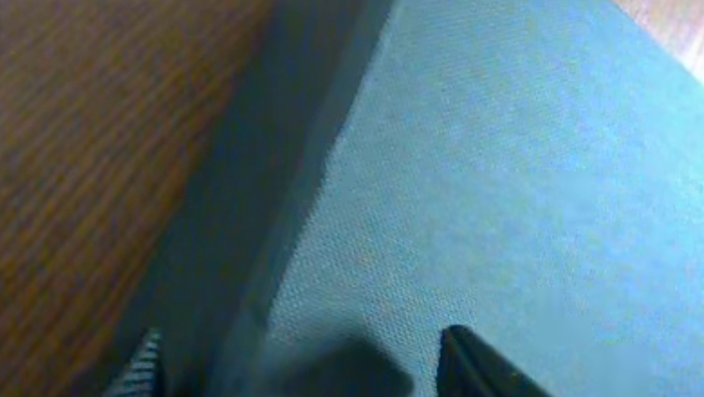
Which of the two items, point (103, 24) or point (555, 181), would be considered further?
point (103, 24)

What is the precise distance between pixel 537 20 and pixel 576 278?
5.3 cm

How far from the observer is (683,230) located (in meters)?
0.14

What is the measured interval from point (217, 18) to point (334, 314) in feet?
0.39

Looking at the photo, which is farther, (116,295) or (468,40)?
(116,295)

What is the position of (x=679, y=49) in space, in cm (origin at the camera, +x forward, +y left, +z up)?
(31.9, -17.3, 8.0)

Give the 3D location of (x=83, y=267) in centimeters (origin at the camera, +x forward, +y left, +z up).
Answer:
(15.3, 7.2, -1.9)

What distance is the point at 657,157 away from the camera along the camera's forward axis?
0.460 ft

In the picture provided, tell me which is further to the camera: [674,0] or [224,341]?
[674,0]

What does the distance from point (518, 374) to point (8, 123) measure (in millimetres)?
135

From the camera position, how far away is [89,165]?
15.5cm

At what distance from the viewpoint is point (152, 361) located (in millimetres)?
88

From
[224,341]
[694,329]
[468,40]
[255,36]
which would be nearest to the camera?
[224,341]

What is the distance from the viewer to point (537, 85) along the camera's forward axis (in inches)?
4.74

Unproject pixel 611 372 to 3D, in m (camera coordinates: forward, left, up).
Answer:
(0.123, -0.051, -0.034)

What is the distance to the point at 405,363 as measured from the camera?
3.87 inches

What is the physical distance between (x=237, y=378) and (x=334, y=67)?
0.173 ft

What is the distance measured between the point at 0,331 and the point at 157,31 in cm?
9.2

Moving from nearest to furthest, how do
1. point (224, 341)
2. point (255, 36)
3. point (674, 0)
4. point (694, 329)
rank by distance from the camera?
point (224, 341)
point (694, 329)
point (255, 36)
point (674, 0)

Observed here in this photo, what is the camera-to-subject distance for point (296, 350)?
8.9cm

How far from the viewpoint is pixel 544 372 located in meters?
0.12

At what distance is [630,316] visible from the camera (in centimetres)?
12.9

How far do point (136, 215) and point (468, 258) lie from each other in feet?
0.32
